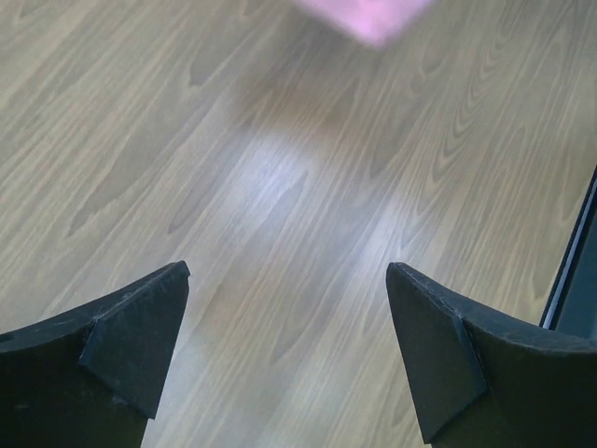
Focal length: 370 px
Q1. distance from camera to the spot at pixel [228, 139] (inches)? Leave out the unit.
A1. 14.8

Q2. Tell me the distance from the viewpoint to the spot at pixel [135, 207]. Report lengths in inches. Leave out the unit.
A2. 13.6

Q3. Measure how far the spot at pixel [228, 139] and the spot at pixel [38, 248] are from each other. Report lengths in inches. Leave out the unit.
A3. 7.9

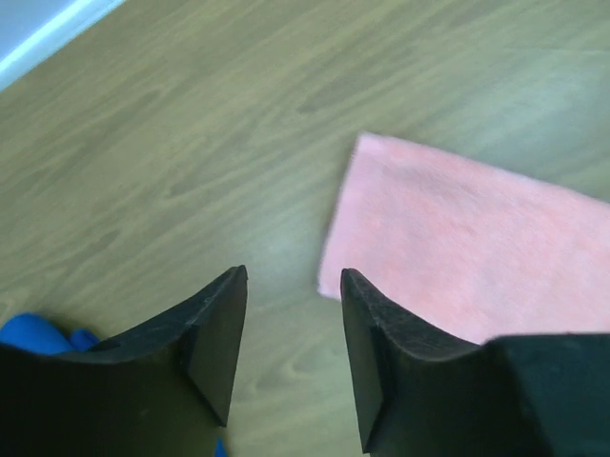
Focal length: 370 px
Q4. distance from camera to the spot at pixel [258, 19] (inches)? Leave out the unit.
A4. 10.4

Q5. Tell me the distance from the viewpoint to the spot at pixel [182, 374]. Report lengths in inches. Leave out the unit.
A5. 3.1

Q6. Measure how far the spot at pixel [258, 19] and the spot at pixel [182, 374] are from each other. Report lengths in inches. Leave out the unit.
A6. 10.3

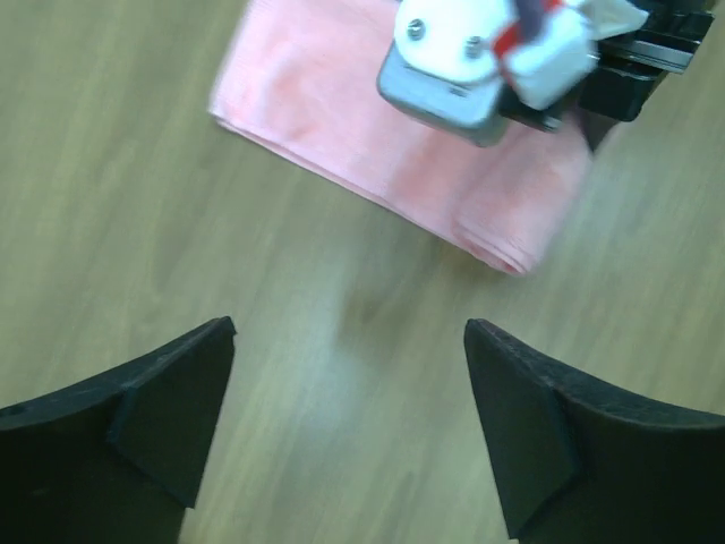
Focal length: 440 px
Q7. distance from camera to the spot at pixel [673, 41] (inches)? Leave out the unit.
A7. 5.6

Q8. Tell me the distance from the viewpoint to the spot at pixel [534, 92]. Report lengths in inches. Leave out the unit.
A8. 5.2

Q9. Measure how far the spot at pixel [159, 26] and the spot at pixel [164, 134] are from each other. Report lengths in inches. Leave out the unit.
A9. 3.1

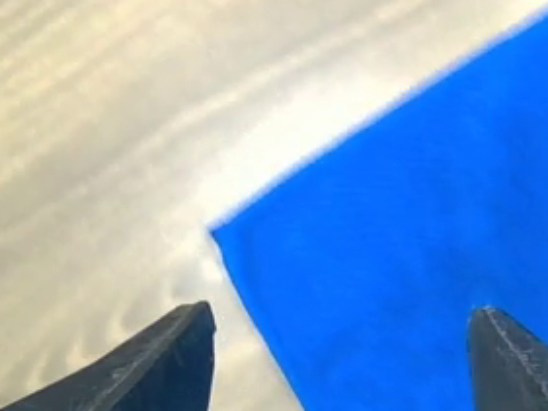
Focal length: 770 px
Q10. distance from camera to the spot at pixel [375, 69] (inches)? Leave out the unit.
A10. 12.0

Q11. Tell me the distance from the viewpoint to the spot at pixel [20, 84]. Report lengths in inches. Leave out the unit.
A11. 13.1

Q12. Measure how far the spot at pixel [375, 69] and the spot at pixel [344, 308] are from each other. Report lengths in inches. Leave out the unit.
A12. 3.9

